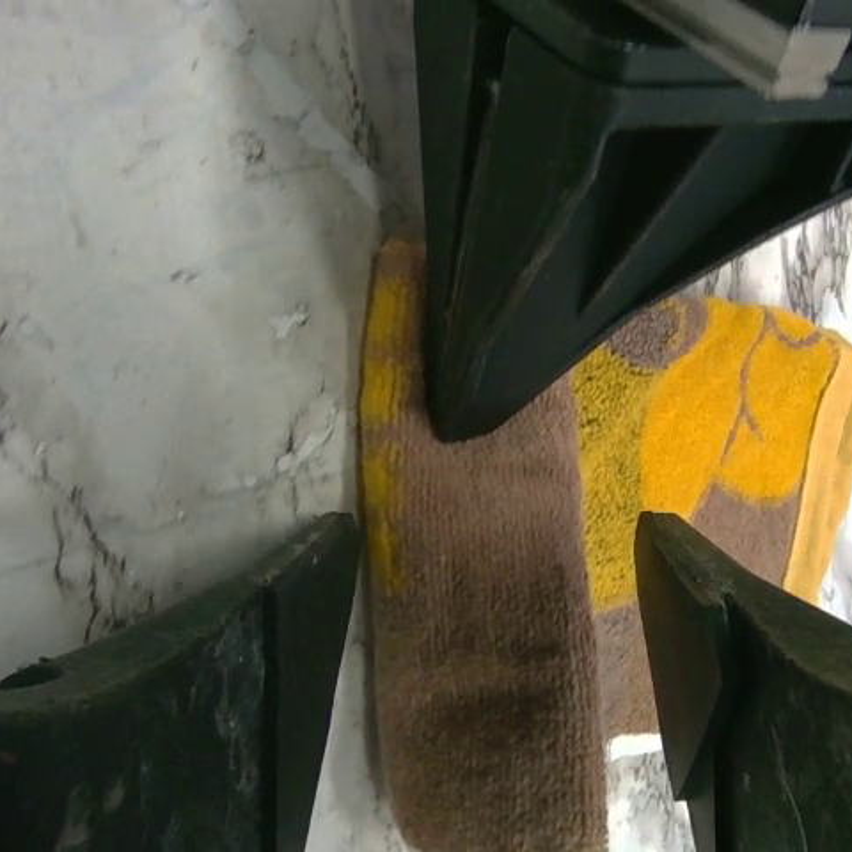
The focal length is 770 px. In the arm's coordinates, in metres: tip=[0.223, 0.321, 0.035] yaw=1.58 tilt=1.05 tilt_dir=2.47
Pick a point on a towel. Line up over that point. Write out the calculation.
Towel: pixel (703, 421)
Spot straight below the gripper: (482, 523)
Offset right in the image ≈ 0.094 m
Offset up in the image ≈ 0.011 m
Image right, in the arm's axes = (cos(yaw), sin(yaw)) = (cos(1.58), sin(1.58)) = (-0.009, 1.000)
Image up, in the arm's axes = (-sin(yaw), cos(yaw)) = (-1.000, -0.009)
Move = offset right × image right + offset up × image up = 0.094 × (-0.009, 1.000) + 0.011 × (-1.000, -0.009) = (-0.012, 0.094) m
New position = tip + move = (0.223, 0.321) + (-0.012, 0.094) = (0.211, 0.415) m
Length of the move = √((-0.012)² + 0.094²) = 0.095 m
Lined up before moving (within 0.02 m)? 0.095 ≥ 0.02, so no
